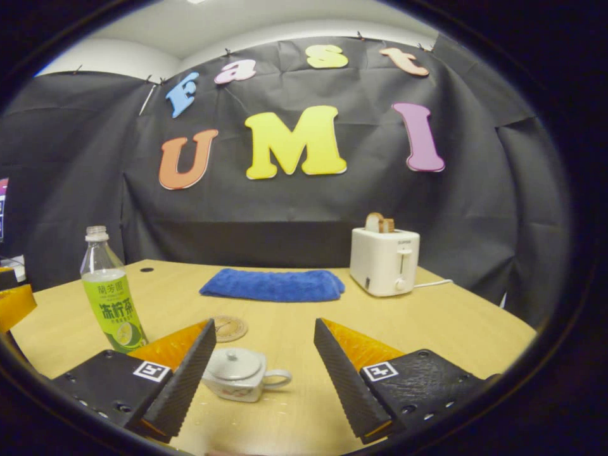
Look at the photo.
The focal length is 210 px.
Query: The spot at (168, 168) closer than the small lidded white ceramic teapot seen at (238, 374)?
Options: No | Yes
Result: No
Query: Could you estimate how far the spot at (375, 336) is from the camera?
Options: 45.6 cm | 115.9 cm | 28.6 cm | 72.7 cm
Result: 28.6 cm
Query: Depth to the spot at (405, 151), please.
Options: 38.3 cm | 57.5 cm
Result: 57.5 cm
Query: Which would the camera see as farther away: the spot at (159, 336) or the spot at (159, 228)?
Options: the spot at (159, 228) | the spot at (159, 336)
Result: the spot at (159, 228)
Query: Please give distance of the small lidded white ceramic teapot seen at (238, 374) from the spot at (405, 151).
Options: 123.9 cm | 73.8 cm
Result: 73.8 cm
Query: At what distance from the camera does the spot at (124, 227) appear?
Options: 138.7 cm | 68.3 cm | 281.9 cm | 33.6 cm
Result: 68.3 cm
